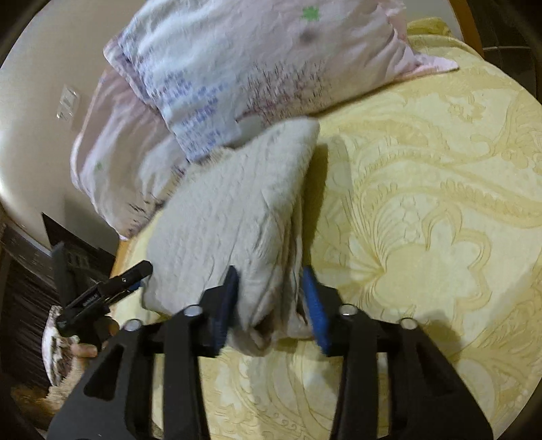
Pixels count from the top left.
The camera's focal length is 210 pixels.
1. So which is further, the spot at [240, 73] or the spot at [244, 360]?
spot at [240, 73]
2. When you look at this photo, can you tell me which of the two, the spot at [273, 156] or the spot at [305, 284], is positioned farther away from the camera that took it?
spot at [273, 156]
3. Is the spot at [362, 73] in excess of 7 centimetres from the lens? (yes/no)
yes
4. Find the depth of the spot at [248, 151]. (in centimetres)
20.1
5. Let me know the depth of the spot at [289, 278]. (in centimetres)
12.6
